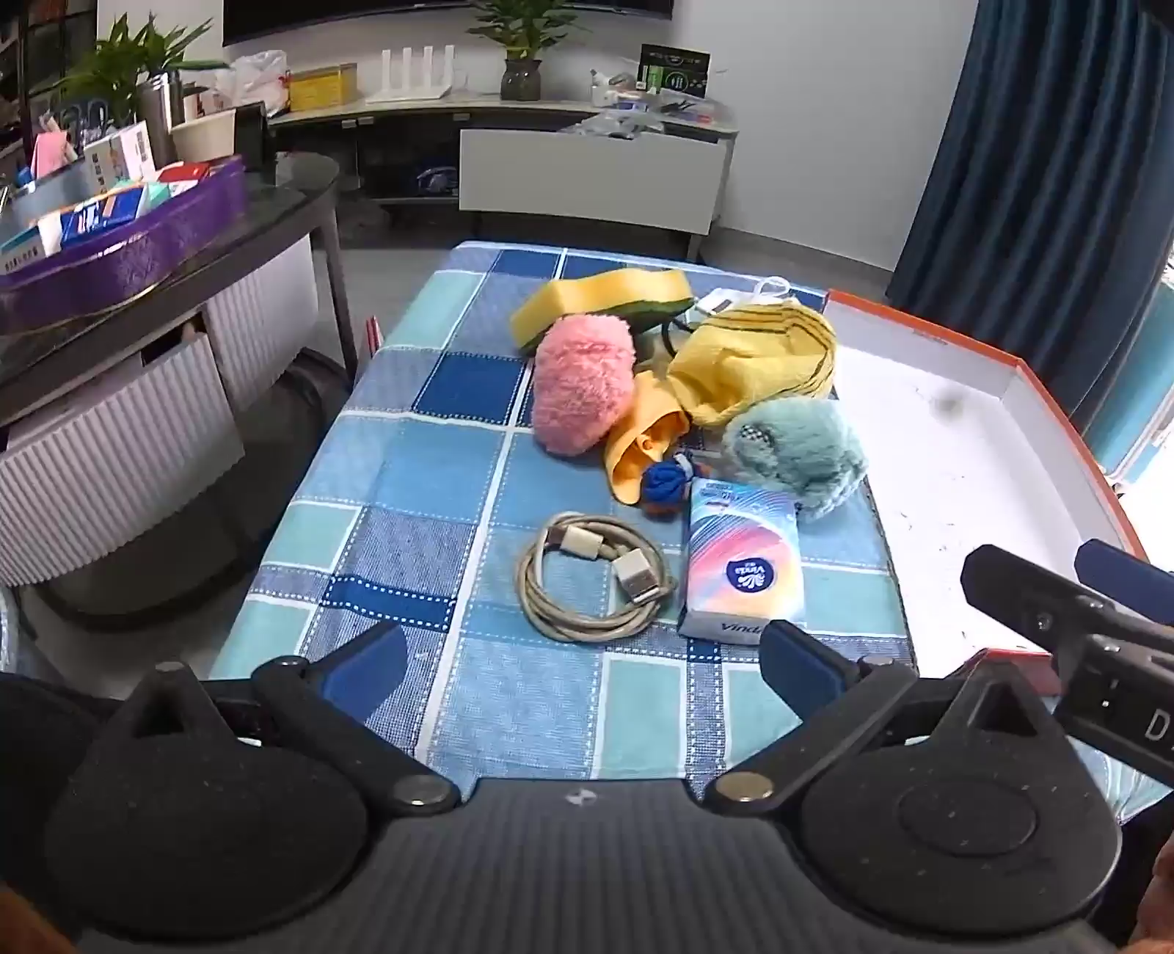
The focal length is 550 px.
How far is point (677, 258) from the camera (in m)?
1.400
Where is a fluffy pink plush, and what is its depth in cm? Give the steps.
Position in the image: (585, 359)
Opposite edges: (582, 452), (585, 314)
Apparent size = sqrt((585 - 582)^2 + (452 - 314)^2) = 138 px
Actual size ≈ 7.0 cm
Depth = focal length * actual size / apparent size = 550 * 7.0 / 138 = 27.9 cm
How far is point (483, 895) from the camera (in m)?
0.043
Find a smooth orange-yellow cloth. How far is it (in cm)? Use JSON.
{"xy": [654, 422], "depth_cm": 27.3}
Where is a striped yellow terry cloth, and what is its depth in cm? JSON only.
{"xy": [743, 356], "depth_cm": 27.0}
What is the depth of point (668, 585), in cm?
22.9
